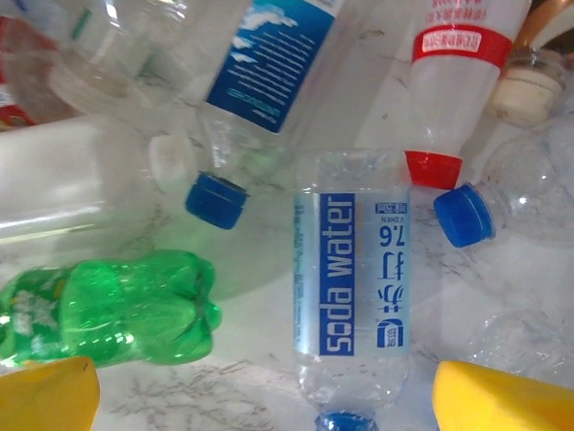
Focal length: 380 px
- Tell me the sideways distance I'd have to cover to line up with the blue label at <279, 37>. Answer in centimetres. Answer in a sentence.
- With respect to the gripper tips, the lateral displacement of the blue label at <279, 37> is 0.6 centimetres right.
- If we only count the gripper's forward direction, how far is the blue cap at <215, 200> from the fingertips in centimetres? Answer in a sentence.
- Moving straight along its axis, the tool tip reaches the level of the blue cap at <215, 200> after 12.0 centimetres.
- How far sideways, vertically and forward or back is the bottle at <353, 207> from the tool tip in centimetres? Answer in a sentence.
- Getting the fingertips onto the bottle at <353, 207> requires moving 3.9 centimetres right, 1.0 centimetres up and 9.4 centimetres forward.
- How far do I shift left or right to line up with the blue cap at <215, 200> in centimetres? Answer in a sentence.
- Relative to the jaws, the side-to-side position of the blue cap at <215, 200> is 2.7 centimetres left.
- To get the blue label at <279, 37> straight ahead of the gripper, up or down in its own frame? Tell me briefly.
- Move the gripper up.
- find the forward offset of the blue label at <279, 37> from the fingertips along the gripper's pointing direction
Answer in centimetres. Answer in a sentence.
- The forward distance from the fingertips along the gripper's axis to the blue label at <279, 37> is 13.0 centimetres.
